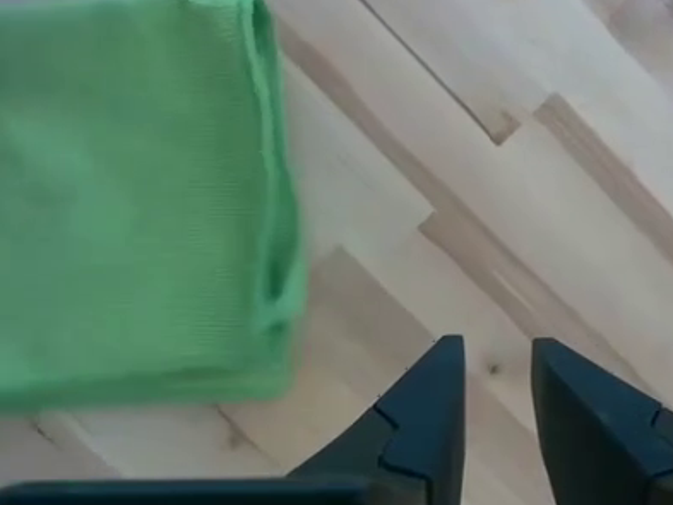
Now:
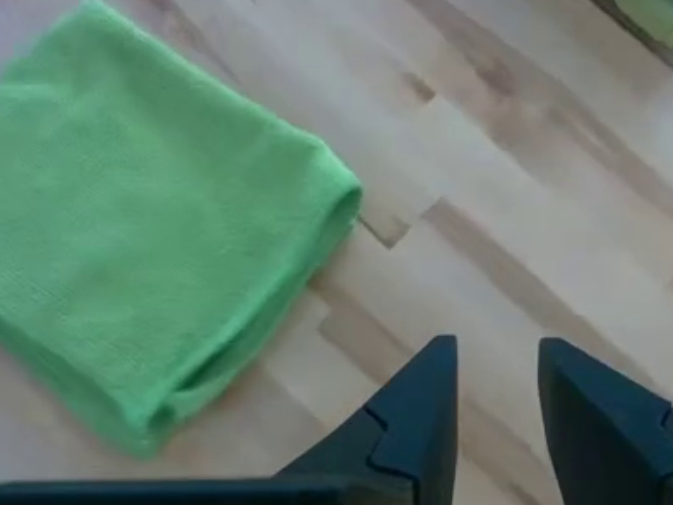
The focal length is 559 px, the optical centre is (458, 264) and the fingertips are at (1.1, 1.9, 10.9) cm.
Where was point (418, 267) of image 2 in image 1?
[525, 169]
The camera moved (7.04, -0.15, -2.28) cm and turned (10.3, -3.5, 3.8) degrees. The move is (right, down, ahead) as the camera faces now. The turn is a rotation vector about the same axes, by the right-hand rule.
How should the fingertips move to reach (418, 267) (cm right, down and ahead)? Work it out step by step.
Same point in image 1: (525, 169)
Lens distortion: small
Corrected for the turn = (525, 169) rotated by (-10.3, 3.5, -3.8) degrees = (556, 265)
Disparity in x = 556 − 418 = 138 px
Pixels from centre = 556 − 458 = 98 px
Depth = (focal length × move right − pixels from centre × move ahead) ÷ disparity = (559 × 7.04 − 98 × (-2.28)) ÷ 138 = (3935.36 − (-223.44)) ÷ 138 = 4158.8 ÷ 138 = 30.1 cm
Right of the camera = (x − centre x) × depth ÷ focal length = (418 − 458) × 30.1 ÷ 559 = -2.2 cm
Down from the camera = (y − centre y) × depth ÷ focal length = (267 − 264) × 30.1 ÷ 559 = 0.2 cm
Offset = (right, down, depth) − fingertips = (-2.2, 0.2, 30.1) − (1.1, 1.9, 10.9) = (-3.3, -1.7, 19.2) cm
Between the fingers? no
